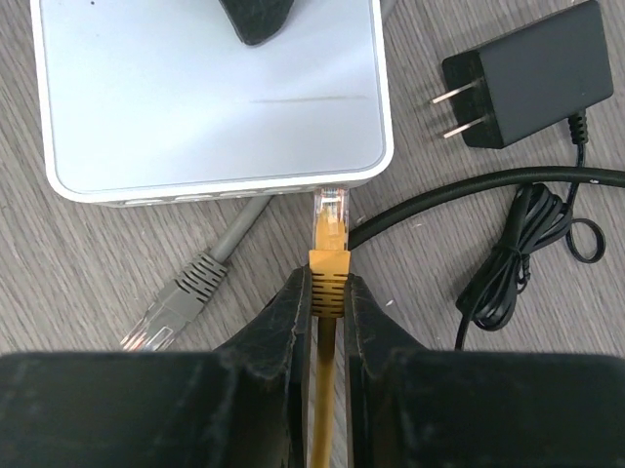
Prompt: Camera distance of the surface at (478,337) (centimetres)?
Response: Approximately 16.8 cm.

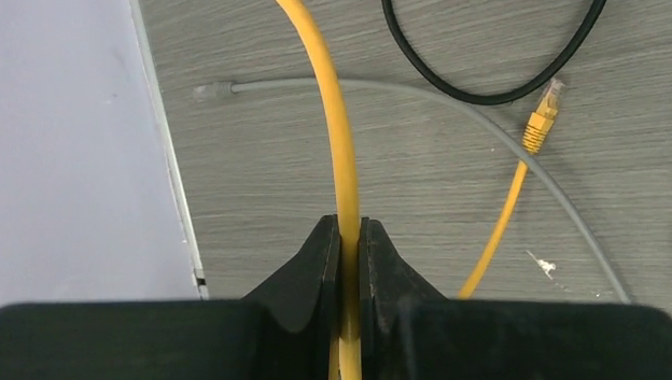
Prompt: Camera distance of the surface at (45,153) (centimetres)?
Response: Approximately 41.8 cm.

